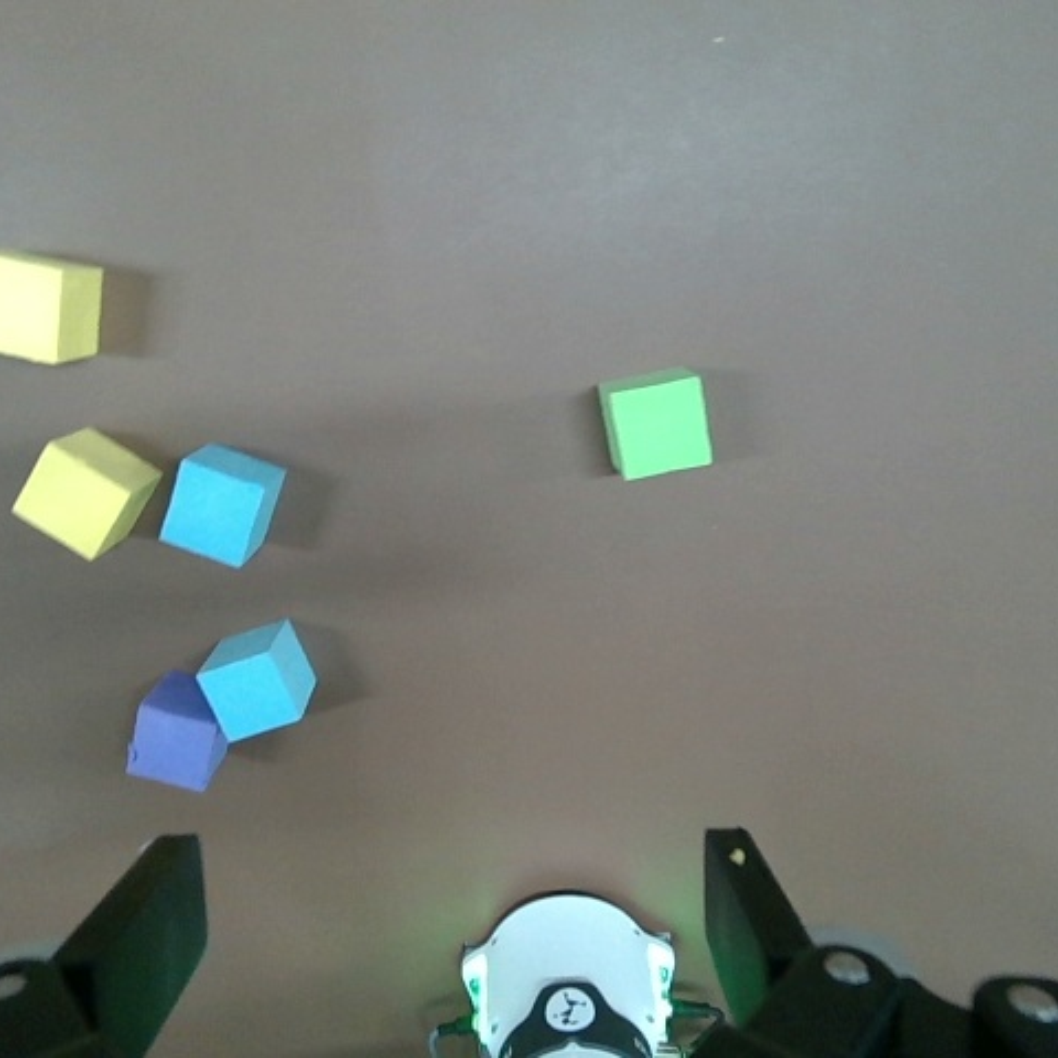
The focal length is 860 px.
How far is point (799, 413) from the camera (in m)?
0.61
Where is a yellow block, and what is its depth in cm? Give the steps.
Pixel: (29, 307)
Edge pixels: (24, 359), (33, 255)
Apparent size = √((33 − 24)² + (359 − 255)²) = 104 px
Actual size ≈ 6.5 cm
Depth = focal length × actual size ÷ apparent size = 860 × 6.5 ÷ 104 = 53.8 cm
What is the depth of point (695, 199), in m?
0.57
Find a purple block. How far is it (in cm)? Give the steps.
Pixel: (177, 748)
Edge pixels: (169, 782), (195, 679)
Apparent size = √((195 − 169)² + (782 − 679)²) = 106 px
Actual size ≈ 7.8 cm
Depth = focal length × actual size ÷ apparent size = 860 × 7.8 ÷ 106 = 63.3 cm
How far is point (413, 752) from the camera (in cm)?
69.9
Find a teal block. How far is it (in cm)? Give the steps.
Pixel: (655, 413)
Edge pixels: (648, 375), (666, 473)
Apparent size = √((666 − 648)² + (473 − 375)²) = 100 px
Actual size ≈ 6.5 cm
Depth = focal length × actual size ÷ apparent size = 860 × 6.5 ÷ 100 = 55.9 cm
